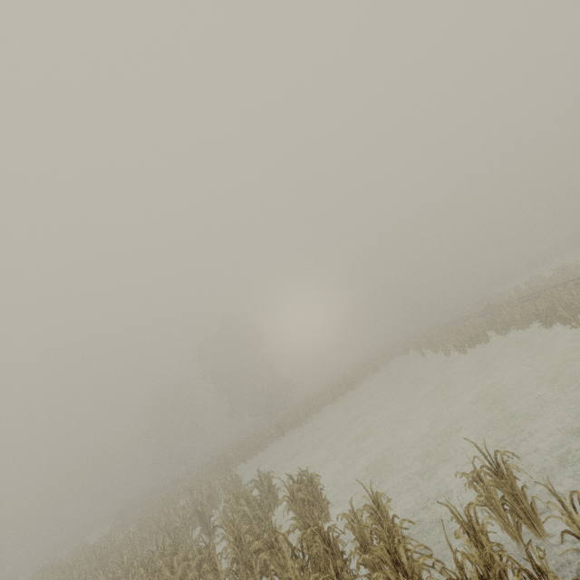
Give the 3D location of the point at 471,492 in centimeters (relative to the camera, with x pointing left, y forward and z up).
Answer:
(-464, 741, -517)

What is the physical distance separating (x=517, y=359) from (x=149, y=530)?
24.0 meters

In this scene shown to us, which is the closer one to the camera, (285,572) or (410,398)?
(285,572)

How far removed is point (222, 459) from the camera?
29328 mm

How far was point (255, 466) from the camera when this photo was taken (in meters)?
24.9

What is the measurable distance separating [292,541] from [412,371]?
65.7 feet

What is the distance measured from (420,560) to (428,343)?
25664 millimetres

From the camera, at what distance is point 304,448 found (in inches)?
842

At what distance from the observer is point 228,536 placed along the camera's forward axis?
8367 millimetres

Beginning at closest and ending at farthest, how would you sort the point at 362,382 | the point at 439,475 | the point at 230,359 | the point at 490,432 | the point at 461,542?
the point at 461,542 < the point at 439,475 < the point at 490,432 < the point at 362,382 < the point at 230,359

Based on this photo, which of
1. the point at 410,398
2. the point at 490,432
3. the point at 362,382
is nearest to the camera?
the point at 490,432

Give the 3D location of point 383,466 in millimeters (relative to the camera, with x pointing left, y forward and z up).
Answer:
(-3778, 11680, -7099)

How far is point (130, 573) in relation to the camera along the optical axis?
10242mm

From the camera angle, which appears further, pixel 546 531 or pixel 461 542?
pixel 461 542

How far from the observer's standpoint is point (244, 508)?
1105 centimetres

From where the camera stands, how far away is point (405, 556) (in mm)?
4262

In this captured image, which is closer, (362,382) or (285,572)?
(285,572)

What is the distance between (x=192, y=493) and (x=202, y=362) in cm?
3065

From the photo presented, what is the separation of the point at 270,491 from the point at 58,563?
986 inches

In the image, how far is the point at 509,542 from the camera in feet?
18.0

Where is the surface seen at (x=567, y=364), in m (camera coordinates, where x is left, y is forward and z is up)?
(-10.83, 11.30, -2.91)
